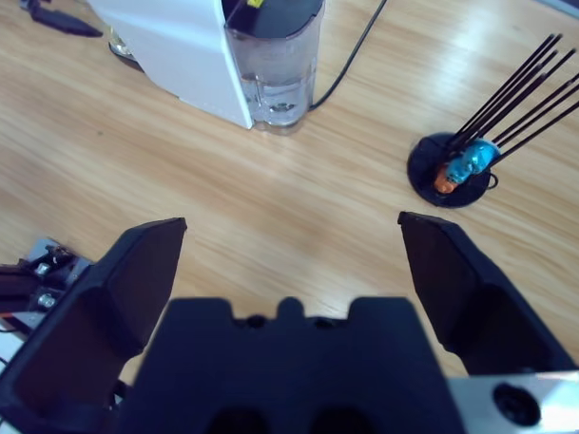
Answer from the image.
Q: Report the depth difference of the spot at column 106, row 96 with respect to the spot at column 565, row 222. (in cm) Answer in JSON.
A: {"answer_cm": 7.7}
Q: From the spot at column 150, row 211, how far is the spot at column 338, row 127? (in cm) Answer in JSON.
A: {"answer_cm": 29.7}
Q: What distance separates the spot at column 180, row 71 from the camera? (in cm) Answer in JSON.
A: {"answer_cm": 36.6}
Q: I'd like to know which is nearer the camera: the spot at column 281, row 265 or the spot at column 308, row 55. Answer in JSON.
A: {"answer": "spot at column 308, row 55"}
Q: How far into the scene is the spot at column 150, row 211, counting from the camera? (in cm) Answer in JSON.
A: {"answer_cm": 40.4}
